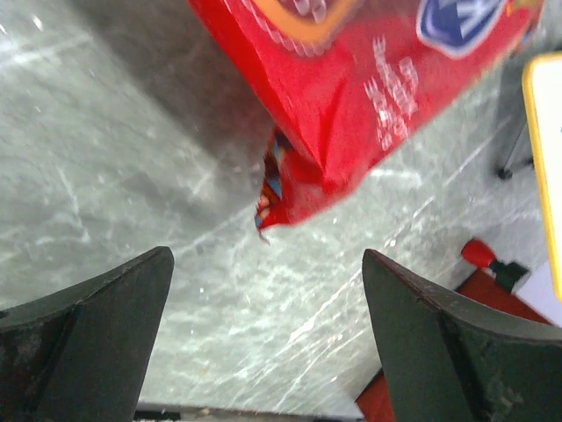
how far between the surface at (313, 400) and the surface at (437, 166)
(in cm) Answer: That's roughly 37.0 cm.
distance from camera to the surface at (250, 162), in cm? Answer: The depth is 21.4 cm.
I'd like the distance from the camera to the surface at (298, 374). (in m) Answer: It's about 0.418 m away.
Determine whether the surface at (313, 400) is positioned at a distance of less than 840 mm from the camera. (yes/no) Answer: yes
